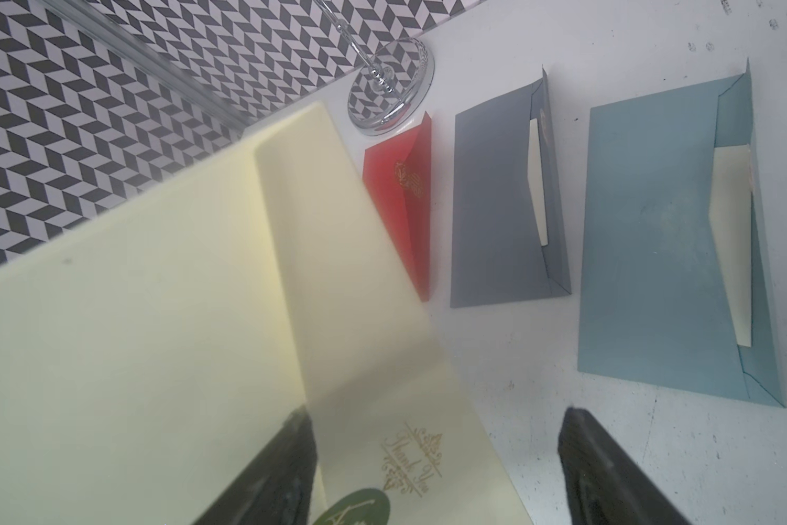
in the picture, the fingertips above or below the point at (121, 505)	above
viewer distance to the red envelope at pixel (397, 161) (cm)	41
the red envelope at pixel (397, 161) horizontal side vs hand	left
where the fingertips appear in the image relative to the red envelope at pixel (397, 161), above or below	below
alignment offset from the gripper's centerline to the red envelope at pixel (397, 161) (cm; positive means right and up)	-3, -3
